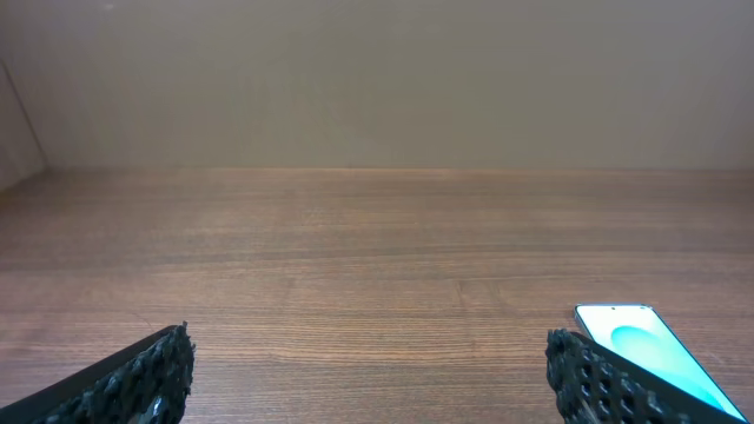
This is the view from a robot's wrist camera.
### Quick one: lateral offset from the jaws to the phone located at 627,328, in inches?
right 8.3 inches

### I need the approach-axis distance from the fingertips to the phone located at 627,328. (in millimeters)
roughly 173 millimeters

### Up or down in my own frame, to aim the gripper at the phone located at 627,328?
down

